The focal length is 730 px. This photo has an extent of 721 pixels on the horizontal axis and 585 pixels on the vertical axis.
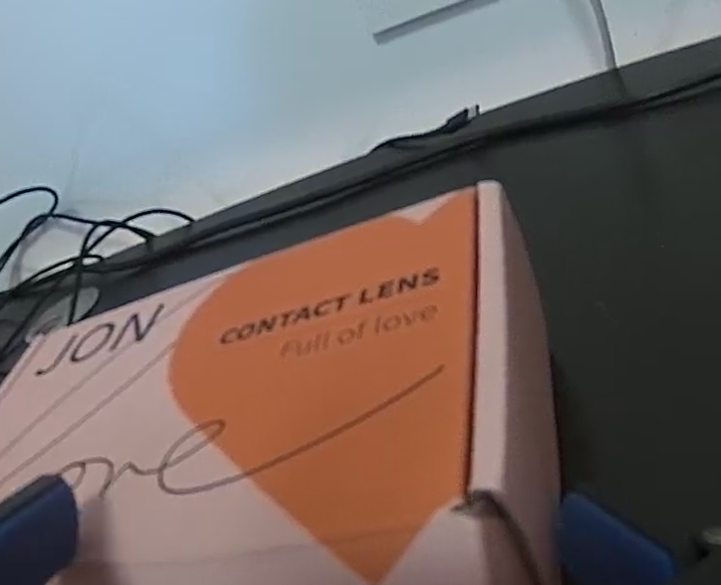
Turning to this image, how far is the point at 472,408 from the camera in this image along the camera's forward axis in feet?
0.39

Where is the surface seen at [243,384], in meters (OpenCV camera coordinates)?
(-0.024, 0.019, 0.152)

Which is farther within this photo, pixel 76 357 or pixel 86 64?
pixel 86 64

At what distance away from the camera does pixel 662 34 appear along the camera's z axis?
0.41 meters

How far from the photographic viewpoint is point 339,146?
0.49 meters

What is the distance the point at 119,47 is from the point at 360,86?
0.562 feet

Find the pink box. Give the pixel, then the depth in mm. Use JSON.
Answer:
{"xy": [270, 395], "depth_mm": 144}

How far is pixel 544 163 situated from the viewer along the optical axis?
34.9 cm

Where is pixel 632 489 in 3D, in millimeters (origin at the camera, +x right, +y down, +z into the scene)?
(67, 48, 168)

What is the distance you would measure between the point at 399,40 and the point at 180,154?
0.18 meters

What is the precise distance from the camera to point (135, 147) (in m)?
0.51

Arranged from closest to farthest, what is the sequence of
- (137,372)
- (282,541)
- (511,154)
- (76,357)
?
(282,541) → (137,372) → (76,357) → (511,154)

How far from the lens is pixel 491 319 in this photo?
0.14m

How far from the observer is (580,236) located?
27.7cm

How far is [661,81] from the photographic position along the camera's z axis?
37.0cm

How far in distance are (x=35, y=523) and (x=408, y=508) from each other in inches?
2.32

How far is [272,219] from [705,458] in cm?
32.6

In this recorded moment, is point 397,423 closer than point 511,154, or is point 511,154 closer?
point 397,423
